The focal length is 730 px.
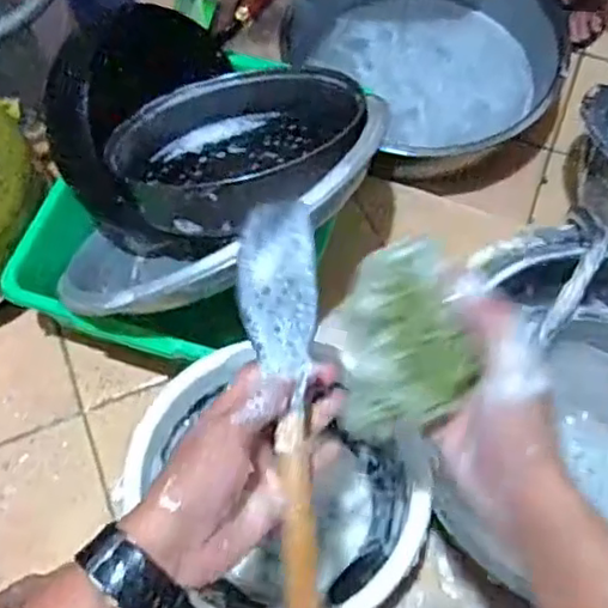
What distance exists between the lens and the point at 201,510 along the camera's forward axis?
36.0 centimetres

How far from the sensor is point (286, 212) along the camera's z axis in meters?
0.439

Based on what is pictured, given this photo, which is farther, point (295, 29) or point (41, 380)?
point (295, 29)

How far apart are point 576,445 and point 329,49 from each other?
2.200 ft

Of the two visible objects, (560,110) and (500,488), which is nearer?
(500,488)

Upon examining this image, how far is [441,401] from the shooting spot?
1.231 feet

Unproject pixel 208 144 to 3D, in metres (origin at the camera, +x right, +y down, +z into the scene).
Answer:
(-0.113, -0.190, 0.866)

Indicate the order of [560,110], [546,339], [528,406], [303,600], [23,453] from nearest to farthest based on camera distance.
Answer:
[528,406], [303,600], [546,339], [23,453], [560,110]

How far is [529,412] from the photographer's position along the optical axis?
34.6 cm

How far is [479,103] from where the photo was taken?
41.82 inches

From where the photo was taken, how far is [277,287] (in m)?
0.431

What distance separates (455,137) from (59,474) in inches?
26.90

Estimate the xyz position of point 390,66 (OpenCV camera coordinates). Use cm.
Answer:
(12.8, -35.1, 107.8)

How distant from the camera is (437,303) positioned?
0.369 m

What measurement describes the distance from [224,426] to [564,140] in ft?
2.789

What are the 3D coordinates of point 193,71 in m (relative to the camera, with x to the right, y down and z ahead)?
(-0.137, -0.288, 0.901)

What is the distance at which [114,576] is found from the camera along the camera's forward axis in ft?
1.097

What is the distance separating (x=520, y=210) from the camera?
3.312ft

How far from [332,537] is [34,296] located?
0.384 m

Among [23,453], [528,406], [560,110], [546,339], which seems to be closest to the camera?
[528,406]

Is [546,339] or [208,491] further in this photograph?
[546,339]

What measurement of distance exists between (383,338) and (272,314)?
78mm

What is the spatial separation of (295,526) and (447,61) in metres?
0.857
